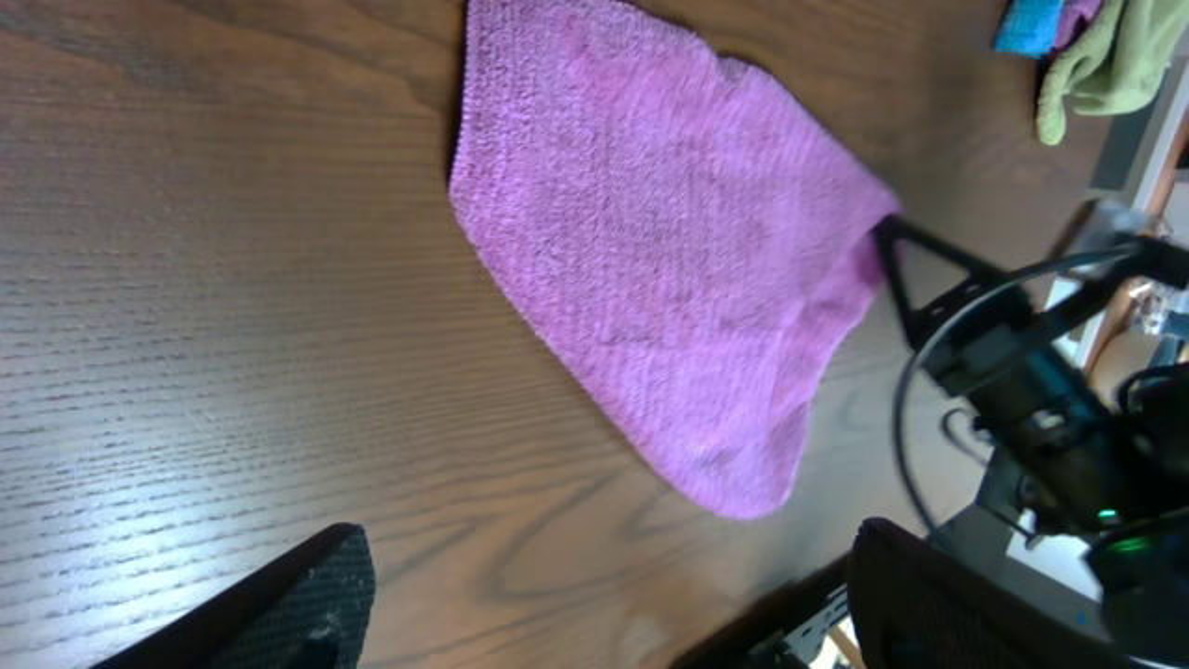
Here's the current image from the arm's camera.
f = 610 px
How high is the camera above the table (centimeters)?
It's 21.5 cm up.
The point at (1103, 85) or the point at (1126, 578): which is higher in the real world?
It's the point at (1126, 578).
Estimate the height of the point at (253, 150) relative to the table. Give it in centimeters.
Its height is 0.0 cm.
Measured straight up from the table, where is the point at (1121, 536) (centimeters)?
Its height is 19.3 cm.
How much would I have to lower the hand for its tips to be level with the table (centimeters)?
The drop is 15.7 cm.
